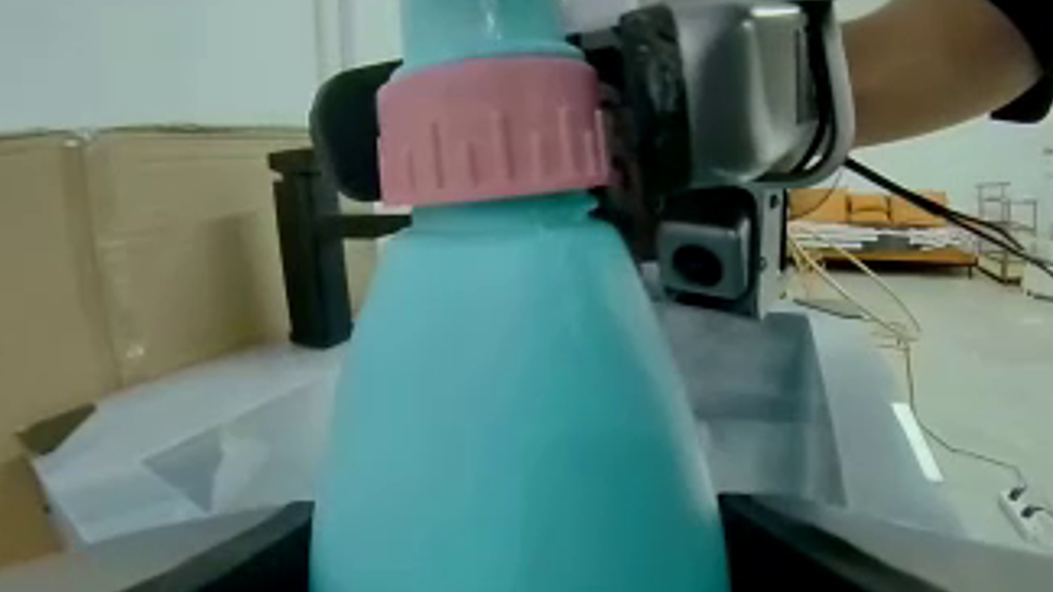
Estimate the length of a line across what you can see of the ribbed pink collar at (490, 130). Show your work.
Physical size: about 2.2 cm
Opposite edges: (483, 61), (498, 200)
Size in pixels = sqrt((498 - 483)^2 + (200 - 61)^2) = 140 px
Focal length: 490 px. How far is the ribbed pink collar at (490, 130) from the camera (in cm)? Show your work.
Depth = focal length * physical size / size in pixels = 490 * 2.2 / 140 = 7.7 cm
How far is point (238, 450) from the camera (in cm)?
27.5
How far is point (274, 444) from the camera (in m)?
0.293
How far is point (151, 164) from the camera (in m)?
0.351
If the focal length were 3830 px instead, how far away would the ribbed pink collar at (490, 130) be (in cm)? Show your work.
Depth = focal length * physical size / size in pixels = 3830 * 2.2 / 140 = 60.2 cm
